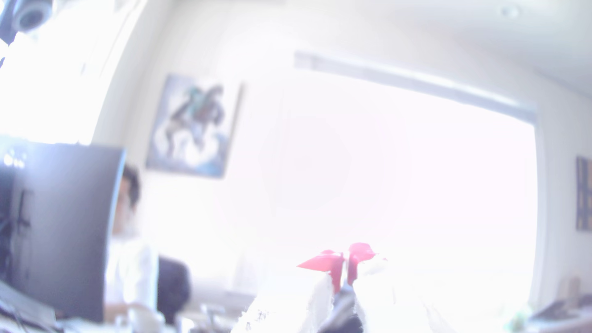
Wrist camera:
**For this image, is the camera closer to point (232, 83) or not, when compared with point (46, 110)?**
Nope.

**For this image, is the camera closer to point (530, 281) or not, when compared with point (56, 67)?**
Nope.

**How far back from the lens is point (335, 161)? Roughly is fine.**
Roughly 5 ft.

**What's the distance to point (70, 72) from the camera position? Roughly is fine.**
Roughly 4 ft.

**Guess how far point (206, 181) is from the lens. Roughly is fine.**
Roughly 5 ft.

